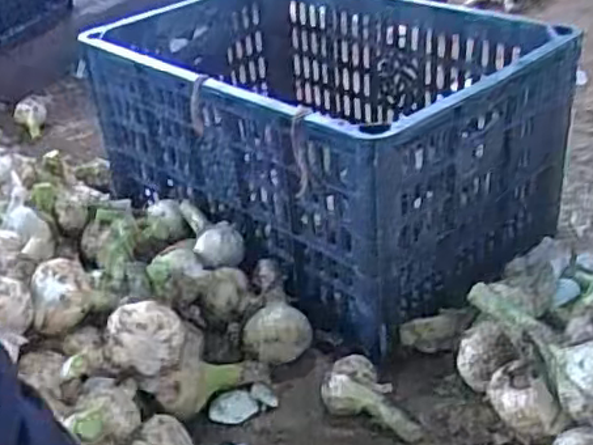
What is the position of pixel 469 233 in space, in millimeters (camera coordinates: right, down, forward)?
(164, 11, 720)

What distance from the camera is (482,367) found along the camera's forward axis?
62.1 centimetres

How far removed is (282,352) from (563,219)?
37.9 cm

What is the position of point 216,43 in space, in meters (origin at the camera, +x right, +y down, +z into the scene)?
(-0.102, -0.228, 0.962)

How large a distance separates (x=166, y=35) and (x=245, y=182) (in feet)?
1.029

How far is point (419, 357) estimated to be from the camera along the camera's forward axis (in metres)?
0.664

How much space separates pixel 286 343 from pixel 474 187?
22.3 centimetres

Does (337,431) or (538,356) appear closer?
(538,356)

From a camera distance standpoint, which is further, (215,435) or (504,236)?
(504,236)

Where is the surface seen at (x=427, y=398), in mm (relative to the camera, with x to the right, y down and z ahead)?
(111, 149, 640)

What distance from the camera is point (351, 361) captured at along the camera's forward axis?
0.621 meters

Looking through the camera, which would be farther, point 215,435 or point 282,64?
point 282,64

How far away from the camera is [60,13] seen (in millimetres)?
1506

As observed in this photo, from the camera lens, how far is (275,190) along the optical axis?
692 mm

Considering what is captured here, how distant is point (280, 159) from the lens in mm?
655

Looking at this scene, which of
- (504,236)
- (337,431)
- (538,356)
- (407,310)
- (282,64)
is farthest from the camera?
(282,64)

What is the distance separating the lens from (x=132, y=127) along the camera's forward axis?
33.15 inches

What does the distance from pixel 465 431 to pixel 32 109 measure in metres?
0.923

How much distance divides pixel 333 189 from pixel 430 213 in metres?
0.091

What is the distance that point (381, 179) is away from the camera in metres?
0.587

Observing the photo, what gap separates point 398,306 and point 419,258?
0.161 ft

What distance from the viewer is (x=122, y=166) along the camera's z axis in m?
0.885

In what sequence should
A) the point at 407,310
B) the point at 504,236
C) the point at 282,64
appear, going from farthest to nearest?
the point at 282,64, the point at 504,236, the point at 407,310
